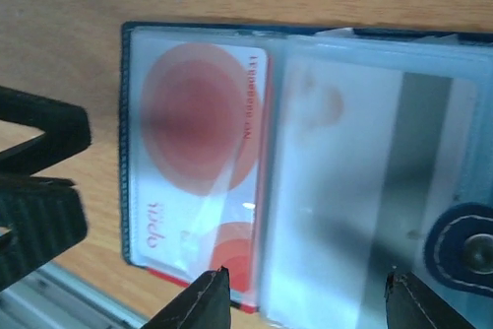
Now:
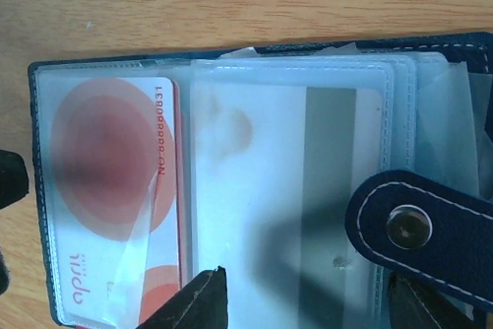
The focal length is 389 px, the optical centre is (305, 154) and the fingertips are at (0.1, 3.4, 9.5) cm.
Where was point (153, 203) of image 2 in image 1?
[235, 164]
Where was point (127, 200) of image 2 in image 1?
[210, 159]
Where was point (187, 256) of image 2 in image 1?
[262, 216]
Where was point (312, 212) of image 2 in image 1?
[393, 181]
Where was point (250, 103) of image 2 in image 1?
[344, 81]
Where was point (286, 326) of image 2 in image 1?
[353, 286]
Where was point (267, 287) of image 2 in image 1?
[338, 250]
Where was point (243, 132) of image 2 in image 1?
[334, 107]
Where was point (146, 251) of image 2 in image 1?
[222, 207]
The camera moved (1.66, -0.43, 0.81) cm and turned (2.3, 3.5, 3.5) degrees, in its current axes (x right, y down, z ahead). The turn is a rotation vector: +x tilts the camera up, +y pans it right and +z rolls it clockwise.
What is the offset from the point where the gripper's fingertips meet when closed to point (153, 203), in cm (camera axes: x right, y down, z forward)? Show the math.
Same point in image 1: (235, 164)
Lens distortion: small
Corrected for the turn = (235, 164) rotated by (-2.3, -3.5, -3.5) degrees = (211, 185)
Disparity in x = 211 − 153 = 58 px
Pixels from centre = 211 − 305 = -94 px
Depth = (focal length × move right − pixels from centre × move ahead) / disparity = (389 × 1.66 − (-94) × 0.81) / 58 = (645.74 − (-76.14)) / 58 = 721.88 / 58 = 12.4 cm
Right of the camera = (x − centre x) × depth / focal length = (153 − 305) × 12.4 / 389 = -4.8 cm
Down from the camera = (y − centre y) × depth / focal length = (203 − 154) × 12.4 / 389 = 1.6 cm
Offset = (right, down, depth) − fingertips = (-4.8, 1.6, 12.4) − (0.1, 3.4, 9.5) = (-4.9, -1.8, 2.9) cm
Between the fingers? no
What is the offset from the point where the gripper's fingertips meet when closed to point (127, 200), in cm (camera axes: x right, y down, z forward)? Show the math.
Same point in image 1: (210, 159)
Lens distortion: small
Corrected for the turn = (210, 159) rotated by (-2.3, -3.5, -3.5) degrees = (185, 181)
Disparity in x = 185 − 127 = 58 px
Pixels from centre = 185 − 305 = -120 px
Depth = (focal length × move right − pixels from centre × move ahead) / disparity = (389 × 1.66 − (-120) × 0.81) / 58 = (645.74 − (-97.2)) / 58 = 742.94 / 58 = 12.8 cm
Right of the camera = (x − centre x) × depth / focal length = (127 − 305) × 12.8 / 389 = -5.9 cm
Down from the camera = (y − centre y) × depth / focal length = (200 − 154) × 12.8 / 389 = 1.5 cm
Offset = (right, down, depth) − fingertips = (-5.9, 1.5, 12.8) − (0.1, 3.4, 9.5) = (-6.0, -1.9, 3.3) cm
Between the fingers? no
